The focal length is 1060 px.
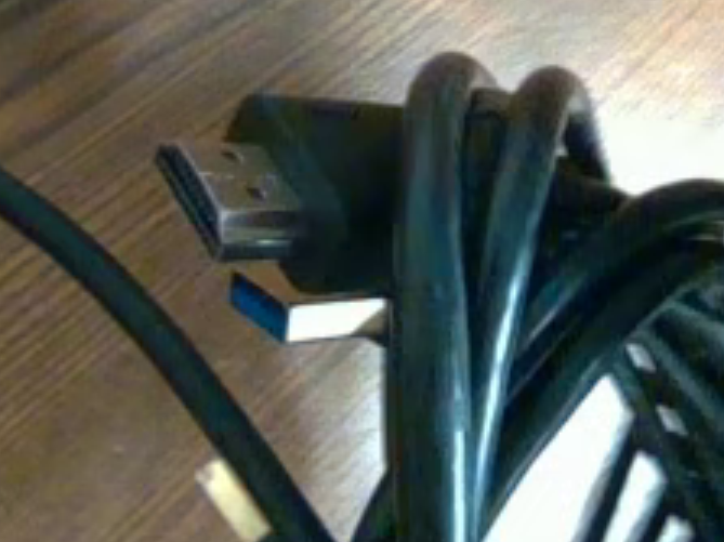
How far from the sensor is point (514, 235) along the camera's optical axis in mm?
93

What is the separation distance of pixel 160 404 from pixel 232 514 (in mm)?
25

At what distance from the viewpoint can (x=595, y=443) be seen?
0.252 metres

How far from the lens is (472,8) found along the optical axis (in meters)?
0.246

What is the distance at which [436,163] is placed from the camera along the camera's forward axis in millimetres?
95

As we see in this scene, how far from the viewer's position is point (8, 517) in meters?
0.186

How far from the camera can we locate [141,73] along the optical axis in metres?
0.205

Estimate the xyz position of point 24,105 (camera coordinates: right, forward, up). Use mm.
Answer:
(-60, 193, 30)

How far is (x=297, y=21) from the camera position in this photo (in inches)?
8.76

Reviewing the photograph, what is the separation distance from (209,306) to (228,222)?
90 mm

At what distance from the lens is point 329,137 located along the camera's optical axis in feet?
0.409

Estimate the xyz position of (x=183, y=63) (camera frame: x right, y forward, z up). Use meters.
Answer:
(-0.034, 0.209, 0.041)

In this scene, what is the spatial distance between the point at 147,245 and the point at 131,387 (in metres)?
0.027

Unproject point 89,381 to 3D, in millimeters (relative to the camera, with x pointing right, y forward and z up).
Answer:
(-48, 195, -20)

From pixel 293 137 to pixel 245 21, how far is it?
9.9cm

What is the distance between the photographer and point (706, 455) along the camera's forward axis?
6.06 inches
